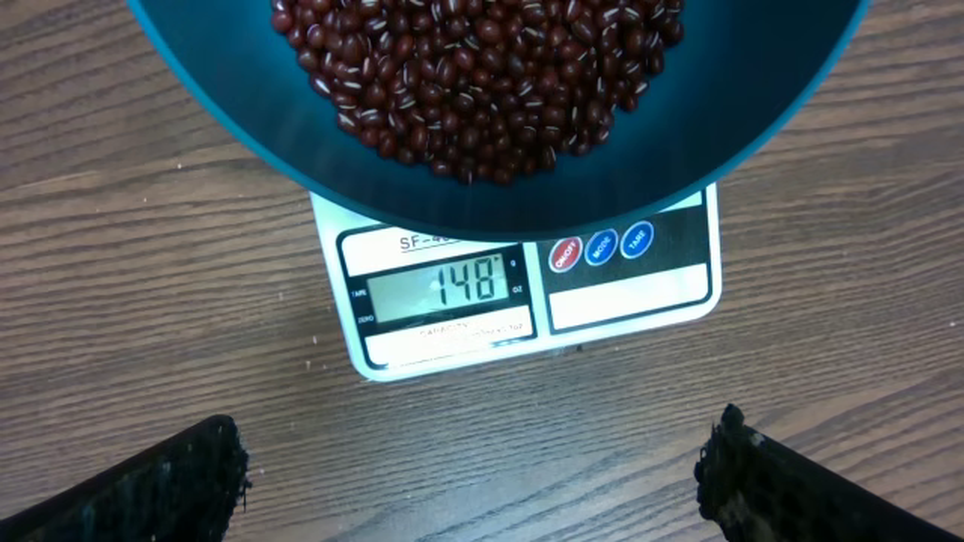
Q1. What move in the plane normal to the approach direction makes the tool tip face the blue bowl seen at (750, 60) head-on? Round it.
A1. 7 cm to the right; 7 cm up.

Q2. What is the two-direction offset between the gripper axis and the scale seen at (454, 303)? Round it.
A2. 1 cm to the left; 2 cm down.

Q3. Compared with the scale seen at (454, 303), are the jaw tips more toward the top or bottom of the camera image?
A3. Bottom.

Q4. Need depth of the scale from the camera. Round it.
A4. 19 cm.

